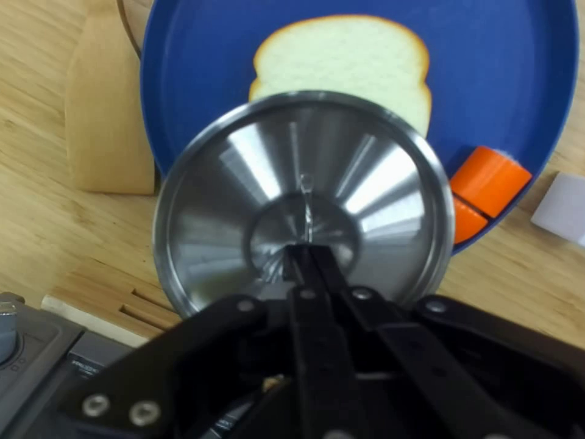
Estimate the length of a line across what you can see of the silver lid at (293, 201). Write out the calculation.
Real span: about 11.4 cm
Edge pixels: (155, 211), (449, 190)
Apparent span = sqrt((449 - 155)^2 + (211 - 190)^2) = 295 px
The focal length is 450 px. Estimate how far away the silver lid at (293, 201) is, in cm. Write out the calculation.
Distance = focal length * real span / apparent span = 450 * 11.4 / 295 = 17.4 cm
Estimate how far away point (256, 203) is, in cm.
17.7
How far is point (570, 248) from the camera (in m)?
0.288
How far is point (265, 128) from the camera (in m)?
0.169
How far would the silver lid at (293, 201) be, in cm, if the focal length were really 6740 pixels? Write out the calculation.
Distance = focal length * real span / apparent span = 6740 * 11.4 / 295 = 260.5 cm
